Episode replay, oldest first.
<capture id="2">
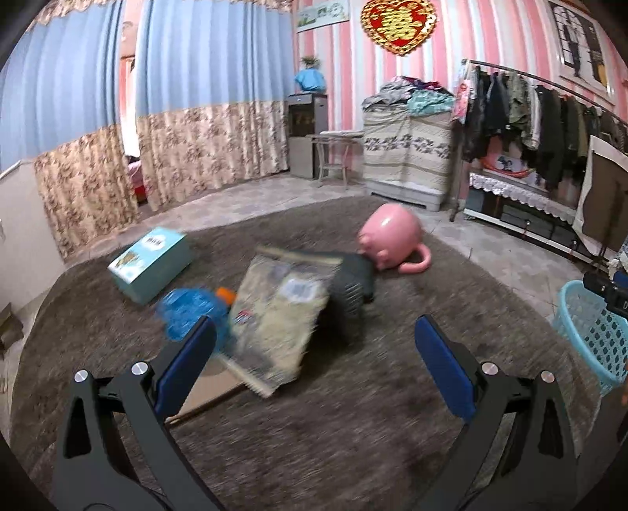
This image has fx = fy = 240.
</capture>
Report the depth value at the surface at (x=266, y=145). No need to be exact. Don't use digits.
two hundred sixty-six centimetres
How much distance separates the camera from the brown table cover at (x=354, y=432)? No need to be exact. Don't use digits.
fourteen centimetres
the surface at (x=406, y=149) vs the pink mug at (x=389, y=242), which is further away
the surface at (x=406, y=149)
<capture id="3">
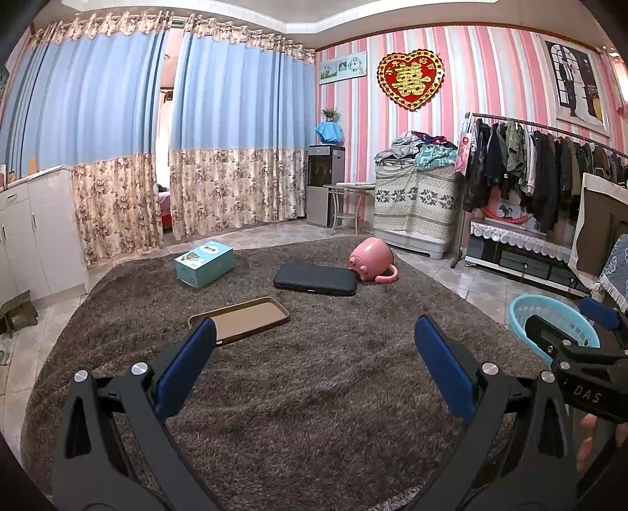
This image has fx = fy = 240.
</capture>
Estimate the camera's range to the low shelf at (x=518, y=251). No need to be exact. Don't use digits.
one hundred fifty centimetres
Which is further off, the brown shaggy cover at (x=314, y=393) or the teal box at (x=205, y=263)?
the teal box
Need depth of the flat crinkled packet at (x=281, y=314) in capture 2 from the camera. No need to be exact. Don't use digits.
twenty centimetres
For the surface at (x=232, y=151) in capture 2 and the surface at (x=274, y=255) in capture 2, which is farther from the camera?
the surface at (x=232, y=151) in capture 2
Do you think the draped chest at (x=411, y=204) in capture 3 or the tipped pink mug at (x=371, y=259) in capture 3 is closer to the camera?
the tipped pink mug
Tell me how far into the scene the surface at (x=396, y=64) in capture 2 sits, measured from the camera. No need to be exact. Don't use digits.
one hundred eighty centimetres
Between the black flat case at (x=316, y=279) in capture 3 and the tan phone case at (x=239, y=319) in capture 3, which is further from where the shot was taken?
the black flat case
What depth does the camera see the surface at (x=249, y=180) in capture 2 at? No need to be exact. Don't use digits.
two hundred seventy-three centimetres
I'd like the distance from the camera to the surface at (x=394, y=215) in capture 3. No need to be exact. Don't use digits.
two hundred seventeen centimetres
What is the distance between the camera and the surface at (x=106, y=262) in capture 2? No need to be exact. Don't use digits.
thirty-two centimetres
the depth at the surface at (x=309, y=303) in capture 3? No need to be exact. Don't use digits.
forty centimetres
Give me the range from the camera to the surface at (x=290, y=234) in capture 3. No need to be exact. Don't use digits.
two hundred sixty-eight centimetres
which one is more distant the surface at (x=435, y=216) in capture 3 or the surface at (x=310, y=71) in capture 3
the surface at (x=310, y=71) in capture 3
